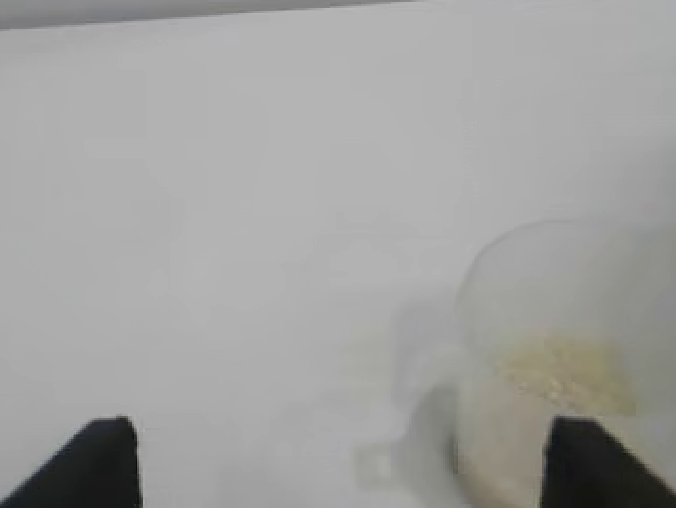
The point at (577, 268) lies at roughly 294 millimetres from the camera.
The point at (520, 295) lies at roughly 295 millimetres from the camera.
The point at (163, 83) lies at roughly 462 millimetres from the camera.
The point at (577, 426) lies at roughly 116 millimetres from the camera.
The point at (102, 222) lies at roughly 390 millimetres from the camera.
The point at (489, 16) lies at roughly 515 millimetres from the camera.
